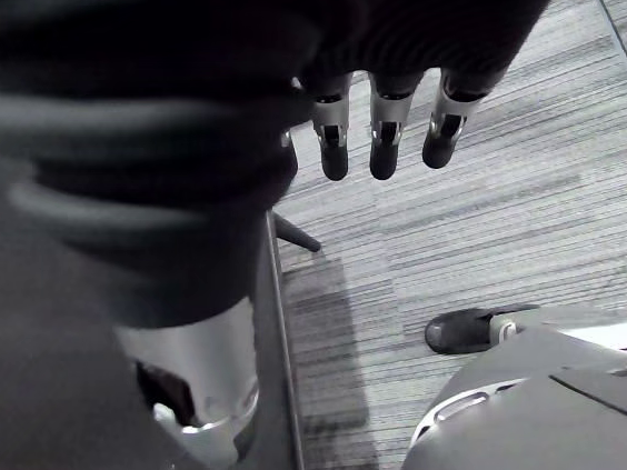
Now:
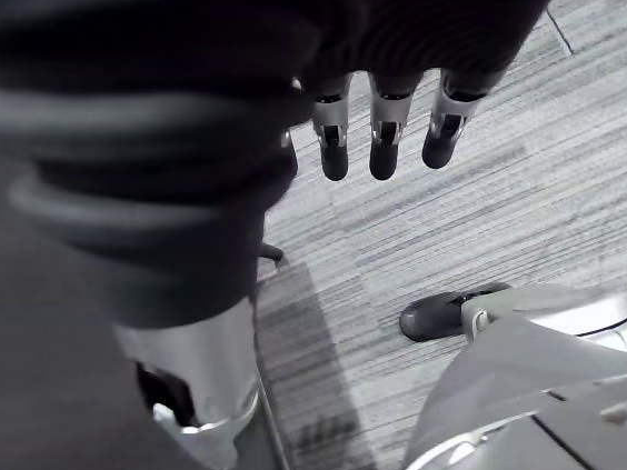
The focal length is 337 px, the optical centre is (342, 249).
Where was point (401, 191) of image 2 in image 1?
[445, 203]
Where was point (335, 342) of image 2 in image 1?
[358, 340]
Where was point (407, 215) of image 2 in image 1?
[448, 227]
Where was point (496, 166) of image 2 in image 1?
[547, 191]
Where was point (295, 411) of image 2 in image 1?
[313, 398]
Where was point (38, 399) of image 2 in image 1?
[111, 329]
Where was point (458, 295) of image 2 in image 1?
[488, 311]
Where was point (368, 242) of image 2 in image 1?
[405, 248]
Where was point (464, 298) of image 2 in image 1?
[493, 314]
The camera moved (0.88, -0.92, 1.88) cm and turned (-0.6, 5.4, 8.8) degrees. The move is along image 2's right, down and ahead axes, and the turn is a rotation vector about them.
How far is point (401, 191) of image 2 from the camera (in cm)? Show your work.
Match in image 1: (445, 203)
Lens distortion: small
With the camera's turn undone = (445, 203) rotated by (0.6, -5.4, -8.8) degrees = (403, 188)
Parallax in y = 188 - 191 = -3 px, too small to triangulate
Estimated depth: about 64.9 cm
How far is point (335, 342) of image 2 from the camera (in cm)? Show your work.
Match in image 1: (358, 340)
Lens distortion: small
With the camera's turn undone = (358, 340) rotated by (0.6, -5.4, -8.8) degrees = (340, 335)
Parallax in y = 335 - 342 = -7 px, too small to triangulate
Estimated depth: about 64.2 cm
